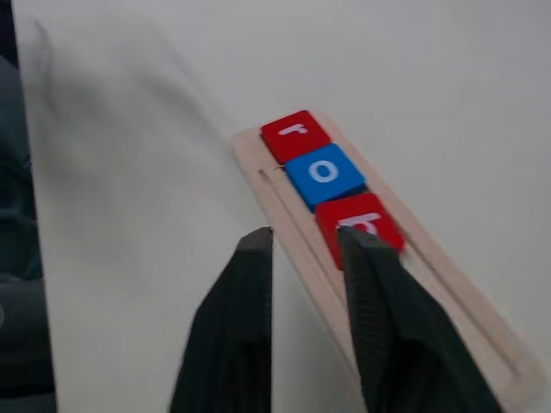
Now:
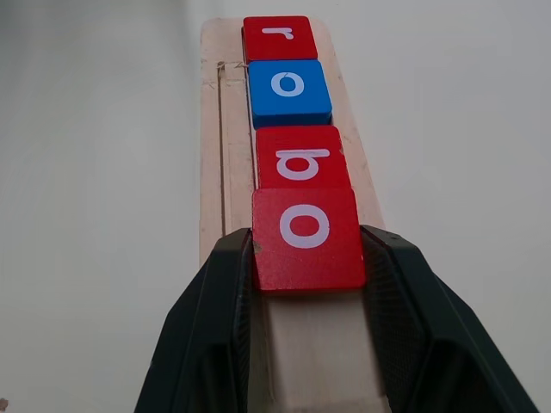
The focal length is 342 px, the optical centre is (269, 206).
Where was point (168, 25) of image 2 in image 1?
[172, 144]
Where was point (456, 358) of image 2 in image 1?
on the gripper
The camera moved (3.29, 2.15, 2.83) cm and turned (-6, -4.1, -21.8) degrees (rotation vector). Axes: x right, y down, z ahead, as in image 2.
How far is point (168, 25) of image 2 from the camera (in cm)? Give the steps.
Same point in image 1: (172, 144)
Lens distortion: small
Corrected for the turn = (172, 144) rotated by (6, 4.1, 21.8) degrees = (232, 80)
Disparity in x = 232 - 168 = 64 px
Pixels from centre = 232 - 269 = -37 px
Depth = (focal length * move right - pixels from centre * move ahead) / disparity = (342 * 3.29 - (-37) * 2.83) / 64 = (1125.18 - (-104.71)) / 64 = 1229.89 / 64 = 19.2 cm
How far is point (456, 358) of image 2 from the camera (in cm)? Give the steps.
Same point in image 1: it moves with the camera, so can't triangulate
Depth ~ 5.9 cm
